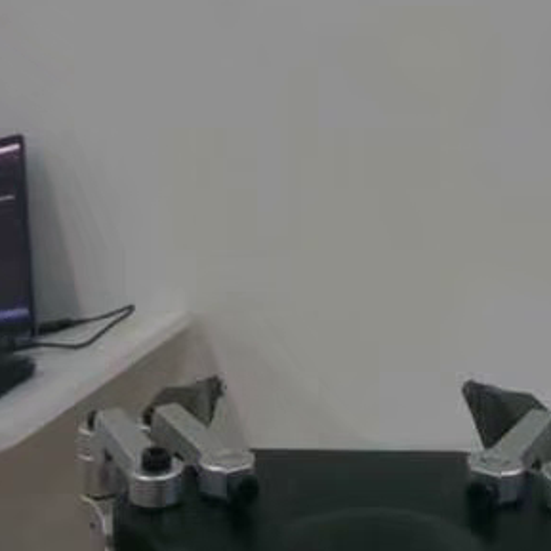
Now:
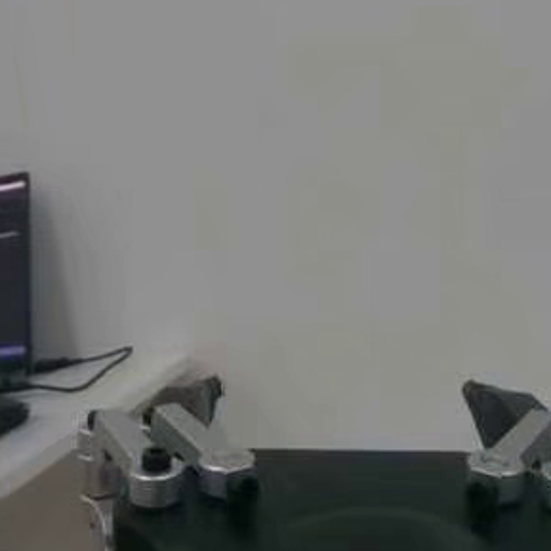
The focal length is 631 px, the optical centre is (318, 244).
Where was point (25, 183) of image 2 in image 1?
[20, 146]
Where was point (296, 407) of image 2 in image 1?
[299, 358]
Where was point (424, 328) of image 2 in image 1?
[423, 276]
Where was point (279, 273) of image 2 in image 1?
[277, 227]
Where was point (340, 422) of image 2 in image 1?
[343, 371]
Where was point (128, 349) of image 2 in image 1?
[130, 308]
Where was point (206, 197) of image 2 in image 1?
[202, 153]
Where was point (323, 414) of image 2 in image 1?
[325, 364]
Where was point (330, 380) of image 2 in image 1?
[332, 330]
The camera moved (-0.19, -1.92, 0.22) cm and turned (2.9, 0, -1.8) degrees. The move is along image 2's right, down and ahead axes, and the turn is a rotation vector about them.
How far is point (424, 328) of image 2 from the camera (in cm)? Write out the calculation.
In image 1: (423, 276)
Lens distortion: small
With the camera's turn undone = (423, 276) rotated by (-2.9, 0, 1.8) degrees = (422, 311)
Shift in y = 311 − 328 = -17 px
Pixels from centre = 311 − 244 = 67 px
Depth = (focal length × move down − pixels from centre × move ahead) / shift = (631 × (-1.92) − 67 × 0.22) / (-17) = (-1211.52 − 14.74) / (-17) = -1226.26 / (-17) = 72.1 cm
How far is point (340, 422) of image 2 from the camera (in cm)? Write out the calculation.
In image 1: (343, 371)
Lens distortion: small
With the camera's turn undone = (343, 371) rotated by (-2.9, 0, 1.8) degrees = (339, 405)
Shift in y = 405 − 422 = -17 px
Pixels from centre = 405 − 244 = 161 px
Depth = (focal length × move down − pixels from centre × move ahead) / shift = (631 × (-1.92) − 161 × 0.22) / (-17) = (-1211.52 − 35.42) / (-17) = -1246.94 / (-17) = 73.3 cm
